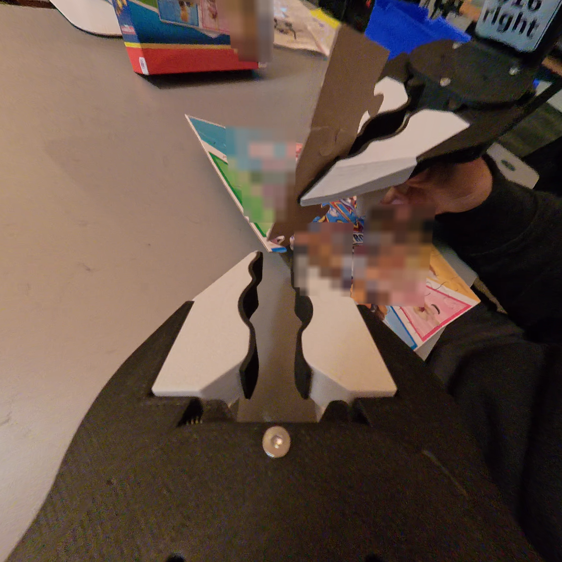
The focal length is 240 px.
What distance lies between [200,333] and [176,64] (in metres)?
0.344

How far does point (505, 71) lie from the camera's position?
14.1cm

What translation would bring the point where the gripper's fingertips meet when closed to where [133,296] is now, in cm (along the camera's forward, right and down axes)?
(0.7, -10.0, 2.5)

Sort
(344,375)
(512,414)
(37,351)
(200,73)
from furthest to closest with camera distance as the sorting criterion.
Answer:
(200,73)
(512,414)
(37,351)
(344,375)

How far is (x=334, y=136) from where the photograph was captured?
0.117 m

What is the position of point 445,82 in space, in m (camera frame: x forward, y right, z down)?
(0.143, 0.099, -0.120)

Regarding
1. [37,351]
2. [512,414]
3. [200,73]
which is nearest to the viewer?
[37,351]

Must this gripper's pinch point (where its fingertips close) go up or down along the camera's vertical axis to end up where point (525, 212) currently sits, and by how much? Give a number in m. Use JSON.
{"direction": "up", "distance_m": 0.052}

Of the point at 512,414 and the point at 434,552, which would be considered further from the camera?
the point at 512,414

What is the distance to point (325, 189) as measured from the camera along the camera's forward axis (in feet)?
0.425

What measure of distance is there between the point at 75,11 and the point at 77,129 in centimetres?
23.3

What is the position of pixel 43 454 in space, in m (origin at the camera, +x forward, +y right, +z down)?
(0.113, -0.114, 0.083)

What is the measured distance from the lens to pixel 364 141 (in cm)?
14.8

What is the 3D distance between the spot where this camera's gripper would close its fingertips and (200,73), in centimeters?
33.6

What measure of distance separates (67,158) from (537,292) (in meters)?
0.481

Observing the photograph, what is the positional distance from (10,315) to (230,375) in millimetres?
156

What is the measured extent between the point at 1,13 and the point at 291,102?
339mm

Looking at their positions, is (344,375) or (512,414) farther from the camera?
(512,414)

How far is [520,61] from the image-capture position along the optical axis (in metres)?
0.145

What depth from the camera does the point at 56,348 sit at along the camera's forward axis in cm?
13.4

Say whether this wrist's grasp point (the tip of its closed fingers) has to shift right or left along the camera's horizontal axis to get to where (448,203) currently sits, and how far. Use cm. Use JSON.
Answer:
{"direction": "right", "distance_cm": 15.6}

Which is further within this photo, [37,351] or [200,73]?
[200,73]

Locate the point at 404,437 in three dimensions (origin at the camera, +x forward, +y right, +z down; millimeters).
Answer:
(54, 29, 36)

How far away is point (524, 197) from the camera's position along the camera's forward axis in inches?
8.95

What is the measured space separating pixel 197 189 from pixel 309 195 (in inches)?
5.35

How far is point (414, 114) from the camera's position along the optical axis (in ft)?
0.449

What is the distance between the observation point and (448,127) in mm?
132
